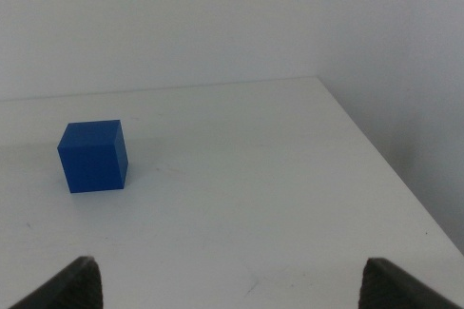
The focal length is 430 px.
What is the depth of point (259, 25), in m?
0.594
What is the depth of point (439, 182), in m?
0.585
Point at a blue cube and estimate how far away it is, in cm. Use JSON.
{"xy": [93, 156], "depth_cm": 39.1}
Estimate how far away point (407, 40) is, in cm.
62.0
